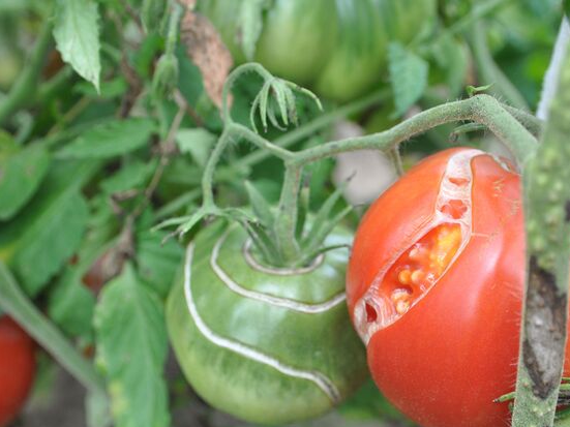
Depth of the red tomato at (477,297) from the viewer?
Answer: 321mm
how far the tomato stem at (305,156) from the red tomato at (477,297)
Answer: 70mm
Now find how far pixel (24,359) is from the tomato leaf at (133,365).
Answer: 117mm
